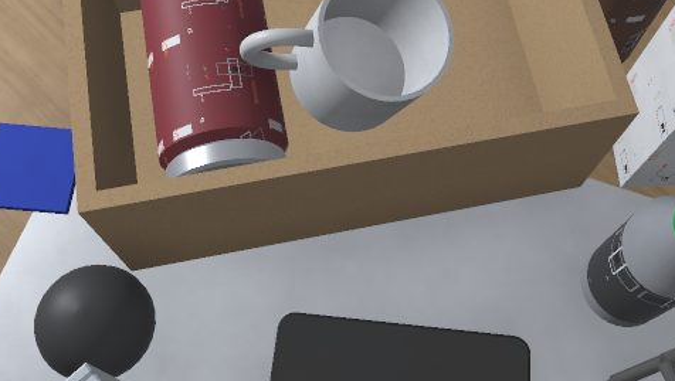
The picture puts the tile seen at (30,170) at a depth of 556mm.
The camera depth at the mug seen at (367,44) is 531mm.
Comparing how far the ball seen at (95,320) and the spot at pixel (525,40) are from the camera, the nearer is the ball seen at (95,320).
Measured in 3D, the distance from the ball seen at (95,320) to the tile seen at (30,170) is 143mm.
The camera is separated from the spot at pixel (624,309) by 493mm.
